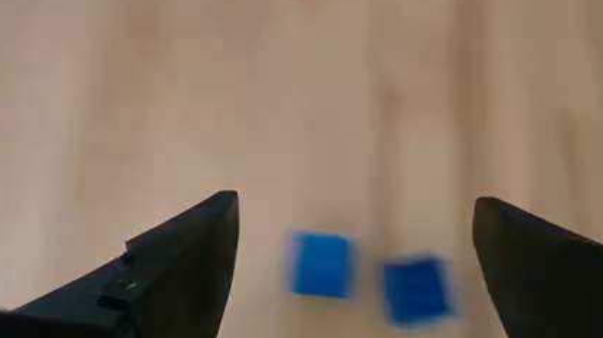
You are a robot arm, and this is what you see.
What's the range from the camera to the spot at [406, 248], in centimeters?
Maybe 27.7 centimeters.
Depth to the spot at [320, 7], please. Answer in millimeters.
The spot at [320, 7] sits about 318 millimeters away.
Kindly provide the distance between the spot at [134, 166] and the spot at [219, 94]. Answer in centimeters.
6.9 centimeters or so.
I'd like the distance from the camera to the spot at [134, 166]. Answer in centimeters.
The depth is 29.1 centimeters.
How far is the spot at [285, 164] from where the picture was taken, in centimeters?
Roughly 29.0 centimeters from the viewpoint.
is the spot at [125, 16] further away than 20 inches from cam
no
